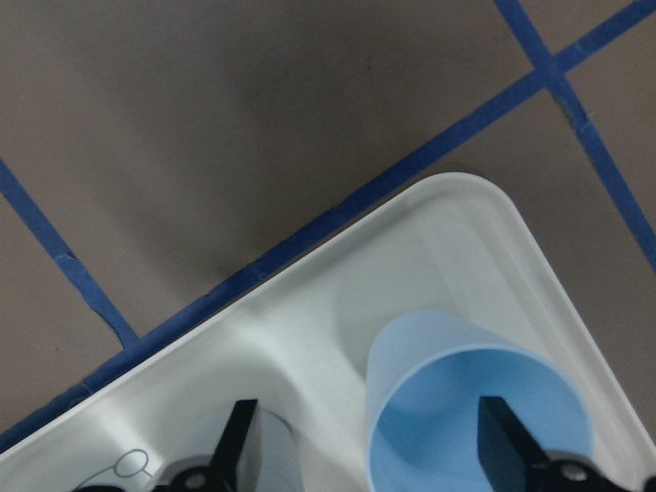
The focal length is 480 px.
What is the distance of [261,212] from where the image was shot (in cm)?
22.9

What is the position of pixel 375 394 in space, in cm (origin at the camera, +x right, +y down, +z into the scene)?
(1.6, 5.3, 17.2)

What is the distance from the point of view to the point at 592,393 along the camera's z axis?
9.72 inches

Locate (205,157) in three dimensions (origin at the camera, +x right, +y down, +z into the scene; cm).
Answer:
(-5.9, -4.3, 22.4)

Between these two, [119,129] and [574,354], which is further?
[574,354]

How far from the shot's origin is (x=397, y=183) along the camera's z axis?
0.758 feet

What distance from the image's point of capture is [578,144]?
233 mm

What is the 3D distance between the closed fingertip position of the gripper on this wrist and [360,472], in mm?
104

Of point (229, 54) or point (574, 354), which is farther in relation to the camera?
point (574, 354)

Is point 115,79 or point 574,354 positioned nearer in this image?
point 115,79

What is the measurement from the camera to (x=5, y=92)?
21.6 cm

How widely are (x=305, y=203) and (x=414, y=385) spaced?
0.10 m

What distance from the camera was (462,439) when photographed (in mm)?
215

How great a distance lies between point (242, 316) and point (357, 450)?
0.09 meters

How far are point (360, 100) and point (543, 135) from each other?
0.09m

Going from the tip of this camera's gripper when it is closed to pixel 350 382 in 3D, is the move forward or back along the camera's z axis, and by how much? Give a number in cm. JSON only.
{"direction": "forward", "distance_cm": 8.0}

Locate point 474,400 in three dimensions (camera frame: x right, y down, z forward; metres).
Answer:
(0.069, 0.073, 0.228)

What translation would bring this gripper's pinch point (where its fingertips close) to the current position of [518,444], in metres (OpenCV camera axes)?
(0.035, -0.007, -0.039)

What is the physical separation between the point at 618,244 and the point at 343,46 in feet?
0.55

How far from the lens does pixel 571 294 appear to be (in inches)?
9.57

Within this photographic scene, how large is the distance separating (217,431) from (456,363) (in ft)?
0.40

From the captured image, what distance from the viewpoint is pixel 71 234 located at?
22.6cm

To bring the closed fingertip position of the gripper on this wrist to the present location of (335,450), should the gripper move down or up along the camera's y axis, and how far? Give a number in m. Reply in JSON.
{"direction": "down", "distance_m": 0.047}

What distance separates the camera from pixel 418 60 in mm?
224

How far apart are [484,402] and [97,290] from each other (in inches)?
7.19
